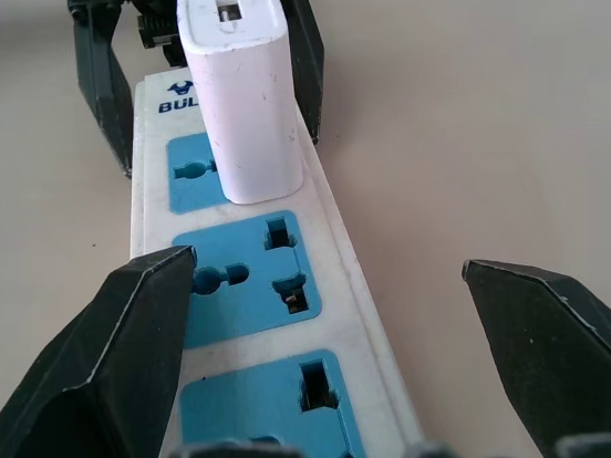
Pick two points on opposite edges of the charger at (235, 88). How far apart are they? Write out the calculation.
True span: about 2.3 cm
Edge pixels: (199, 96), (292, 77)
Apparent span = sqrt((292 - 199)^2 + (96 - 77)^2) = 95 px
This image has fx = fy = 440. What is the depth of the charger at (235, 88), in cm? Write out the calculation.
Distance from the camera = focal length * true span / apparent span = 440 * 2.3 / 95 = 10.7 cm
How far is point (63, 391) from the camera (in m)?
0.056
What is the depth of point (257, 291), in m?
0.108
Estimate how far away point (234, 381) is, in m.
0.093
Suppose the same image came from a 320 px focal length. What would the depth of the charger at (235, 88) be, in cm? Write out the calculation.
Distance from the camera = focal length * true span / apparent span = 320 * 2.3 / 95 = 7.7 cm
